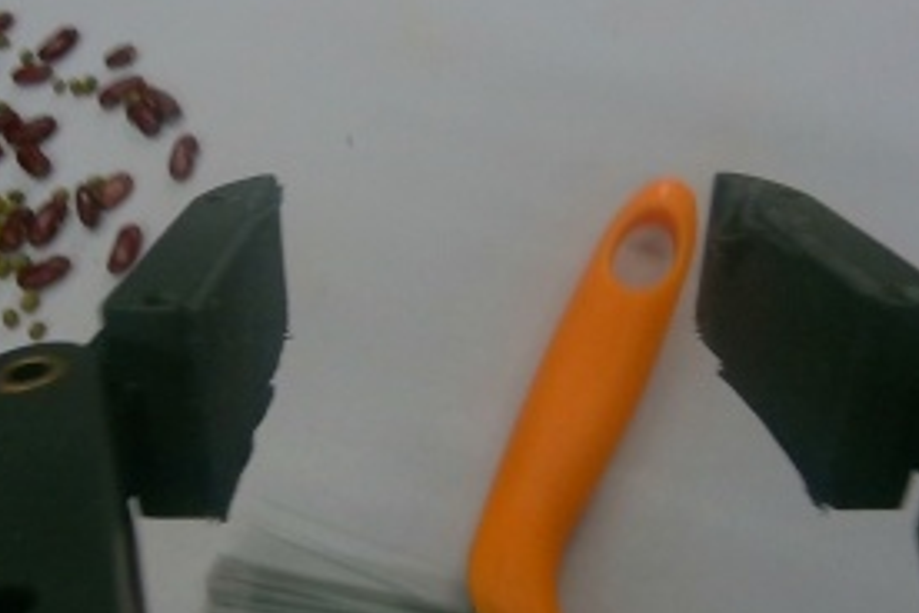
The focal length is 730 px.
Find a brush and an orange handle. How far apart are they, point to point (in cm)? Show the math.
Brush: at (288, 584), depth ≈ 16.7 cm
Orange handle: at (591, 374), depth ≈ 17.0 cm
Gap in the image plane ≈ 8.6 cm
Depth gap = 17.0 - 16.7 = 0.3 cm
Total distance = √(gap in the image plane² + depth gap²) = √(8.6² + 0.3²) = 8.6 cm
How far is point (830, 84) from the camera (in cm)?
22.3
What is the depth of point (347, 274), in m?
0.205
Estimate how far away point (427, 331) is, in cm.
19.5
